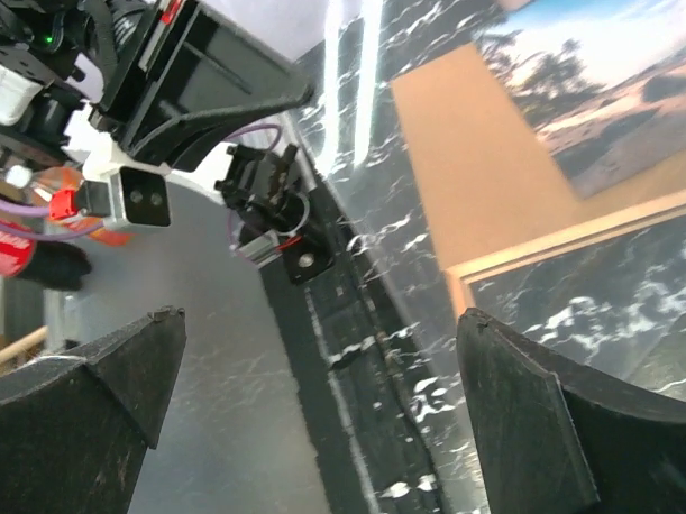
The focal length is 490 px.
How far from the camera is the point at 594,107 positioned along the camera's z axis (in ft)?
1.787

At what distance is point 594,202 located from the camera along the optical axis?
1.668 feet

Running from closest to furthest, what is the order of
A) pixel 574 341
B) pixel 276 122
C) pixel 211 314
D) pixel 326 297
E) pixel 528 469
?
1. pixel 528 469
2. pixel 574 341
3. pixel 326 297
4. pixel 211 314
5. pixel 276 122

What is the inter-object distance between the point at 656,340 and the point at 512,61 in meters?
0.374

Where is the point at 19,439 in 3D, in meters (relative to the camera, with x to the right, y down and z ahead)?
(-0.048, 0.027, 0.072)

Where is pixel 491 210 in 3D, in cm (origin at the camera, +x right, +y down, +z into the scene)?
(17.1, -5.4, 56.1)

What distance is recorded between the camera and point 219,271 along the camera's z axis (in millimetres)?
735

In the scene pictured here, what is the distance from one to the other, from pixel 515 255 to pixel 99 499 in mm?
488

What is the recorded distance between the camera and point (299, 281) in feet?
2.156

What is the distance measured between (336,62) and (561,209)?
1.415 feet

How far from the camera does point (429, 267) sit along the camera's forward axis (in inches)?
22.70

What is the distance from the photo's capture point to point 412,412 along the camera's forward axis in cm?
52.9

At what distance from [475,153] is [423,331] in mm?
227

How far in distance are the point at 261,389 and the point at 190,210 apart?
0.344 metres

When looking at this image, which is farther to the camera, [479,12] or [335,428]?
[479,12]

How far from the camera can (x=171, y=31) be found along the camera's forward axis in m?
0.271

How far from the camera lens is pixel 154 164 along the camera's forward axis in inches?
12.24

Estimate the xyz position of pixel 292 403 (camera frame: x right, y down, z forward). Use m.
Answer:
(-0.063, 0.181, 0.600)

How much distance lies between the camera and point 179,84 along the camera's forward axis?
0.936ft

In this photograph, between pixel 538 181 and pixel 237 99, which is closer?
pixel 237 99

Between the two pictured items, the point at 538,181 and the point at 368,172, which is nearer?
the point at 538,181

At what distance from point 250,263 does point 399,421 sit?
1.030 ft

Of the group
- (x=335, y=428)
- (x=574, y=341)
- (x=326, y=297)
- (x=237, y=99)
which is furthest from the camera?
(x=326, y=297)
